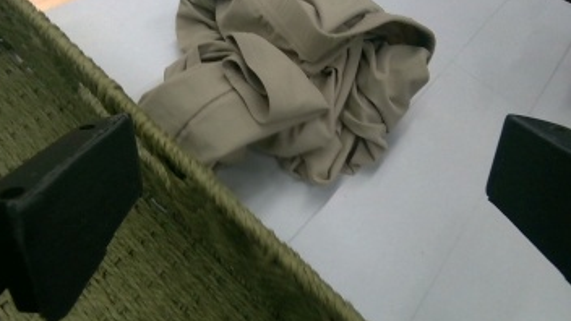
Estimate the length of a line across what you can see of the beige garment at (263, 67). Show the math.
Real span ≈ 19.8 cm
Endpoints: (177, 33), (396, 120)
Span in the image = √((396 − 177)² + (120 − 33)²) = 236 px
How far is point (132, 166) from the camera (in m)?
0.083
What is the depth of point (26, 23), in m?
0.155
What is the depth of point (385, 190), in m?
0.273
